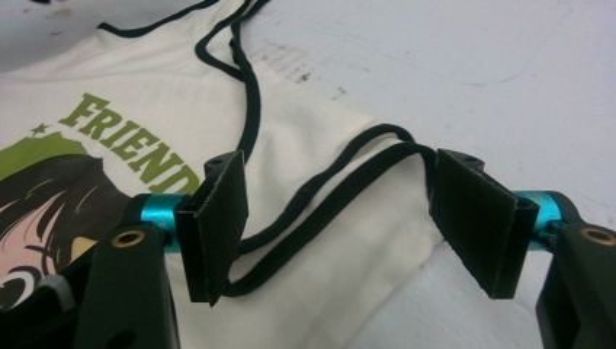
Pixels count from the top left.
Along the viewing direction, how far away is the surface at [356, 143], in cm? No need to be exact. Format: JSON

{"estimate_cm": 17}

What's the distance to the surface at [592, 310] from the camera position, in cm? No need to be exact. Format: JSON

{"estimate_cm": 5}

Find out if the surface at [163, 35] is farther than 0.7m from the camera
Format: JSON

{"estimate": false}

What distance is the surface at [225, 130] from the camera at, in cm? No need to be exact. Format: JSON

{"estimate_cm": 20}

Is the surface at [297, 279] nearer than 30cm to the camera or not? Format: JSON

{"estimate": true}

